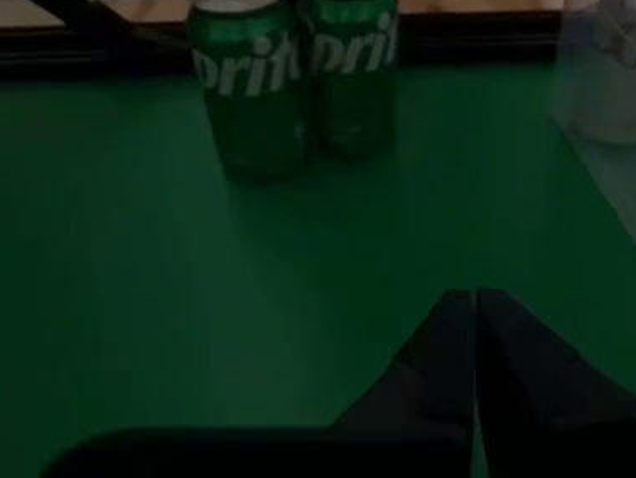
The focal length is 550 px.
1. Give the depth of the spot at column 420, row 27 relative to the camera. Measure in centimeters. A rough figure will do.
54cm
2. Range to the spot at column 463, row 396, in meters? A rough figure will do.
0.06m
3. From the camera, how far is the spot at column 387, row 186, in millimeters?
386mm
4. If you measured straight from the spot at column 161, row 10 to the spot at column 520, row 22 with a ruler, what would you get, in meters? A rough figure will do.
0.38m
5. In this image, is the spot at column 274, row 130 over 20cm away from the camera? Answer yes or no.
yes
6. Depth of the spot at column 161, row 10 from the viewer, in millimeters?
610mm
